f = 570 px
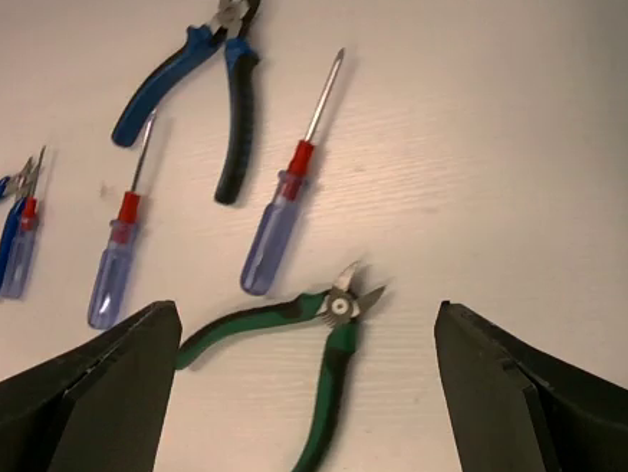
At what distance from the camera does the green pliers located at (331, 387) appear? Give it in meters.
0.336 m.

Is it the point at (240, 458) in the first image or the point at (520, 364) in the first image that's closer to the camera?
The point at (520, 364) in the first image.

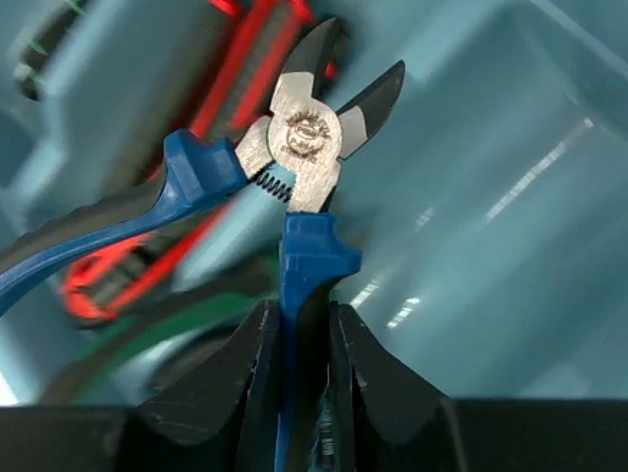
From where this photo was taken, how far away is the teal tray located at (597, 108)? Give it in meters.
0.225 m.

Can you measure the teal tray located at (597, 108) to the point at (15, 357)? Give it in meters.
0.274 m.

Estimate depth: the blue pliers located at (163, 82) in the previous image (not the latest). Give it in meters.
0.400 m.

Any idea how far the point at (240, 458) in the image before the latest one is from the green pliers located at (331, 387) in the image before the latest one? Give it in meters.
0.087 m.

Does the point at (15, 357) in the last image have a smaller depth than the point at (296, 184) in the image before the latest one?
Yep.

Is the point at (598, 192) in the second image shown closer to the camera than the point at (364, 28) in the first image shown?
Yep.

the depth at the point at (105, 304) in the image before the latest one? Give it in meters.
0.406 m.

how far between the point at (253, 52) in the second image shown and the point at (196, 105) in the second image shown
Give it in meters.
0.039 m.

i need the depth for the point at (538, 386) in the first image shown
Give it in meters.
0.088 m.

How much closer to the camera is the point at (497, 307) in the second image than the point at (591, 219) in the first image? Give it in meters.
0.047 m.

